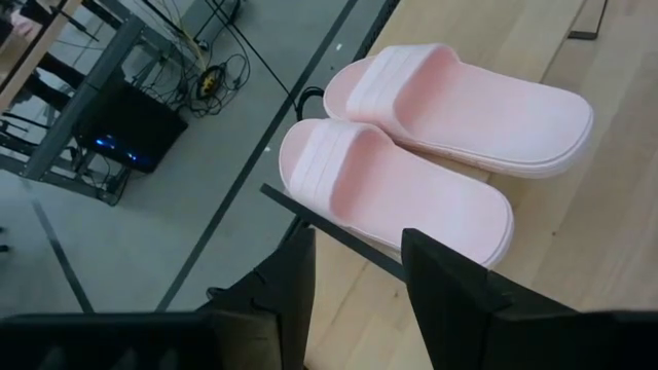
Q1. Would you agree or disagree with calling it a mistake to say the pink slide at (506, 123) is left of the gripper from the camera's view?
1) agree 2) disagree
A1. 1

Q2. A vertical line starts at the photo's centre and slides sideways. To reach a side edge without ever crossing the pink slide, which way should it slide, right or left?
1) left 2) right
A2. 1

